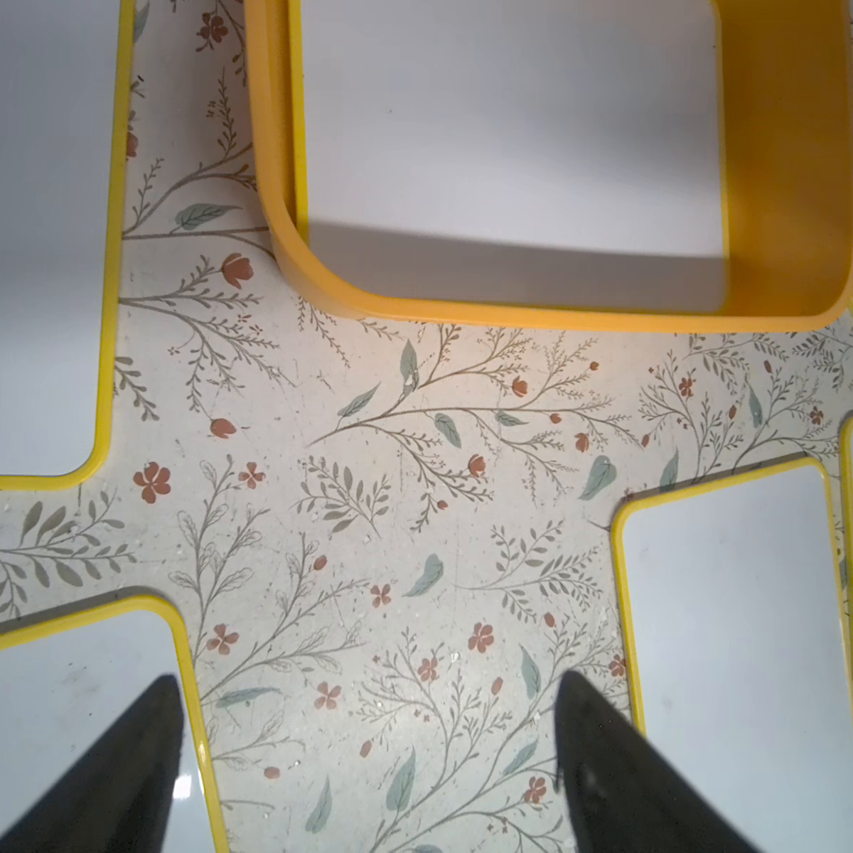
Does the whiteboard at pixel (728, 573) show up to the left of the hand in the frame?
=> No
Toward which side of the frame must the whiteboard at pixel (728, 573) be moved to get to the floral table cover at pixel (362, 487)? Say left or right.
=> Left
